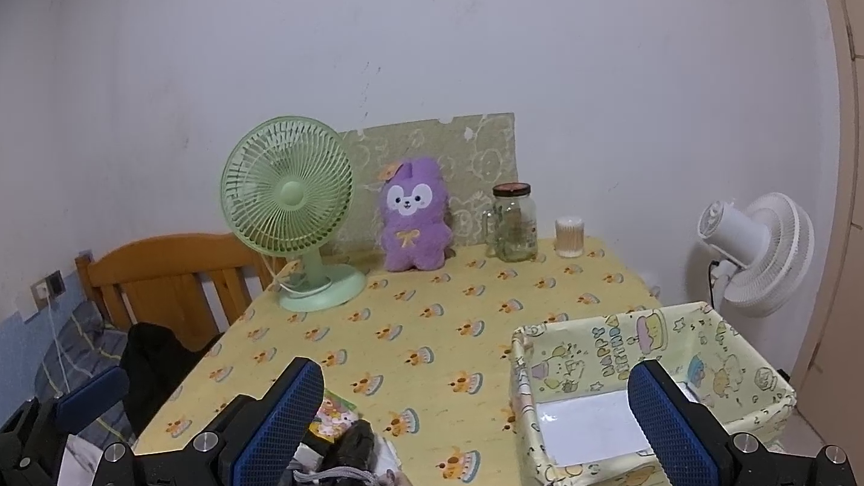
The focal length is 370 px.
Operator: If the gripper picked up the purple plush rabbit seen at 416,236, would it bring it closer to the camera or farther from the camera to place it at the box seen at 570,370?
Robot: Closer.
Operator: In this photo, which way must the box seen at 570,370 travel vertically to reach the white fan seen at 765,242: up or down?
Robot: Up.
Operator: Would a robot that picked up the box seen at 570,370 and carried it to the green desk fan seen at 288,179 need to move it farther from the camera or closer to the camera?
Robot: Farther.
Operator: Based on the image, is the purple plush rabbit seen at 416,236 less than 30 cm across? Answer yes or no.
Robot: Yes.
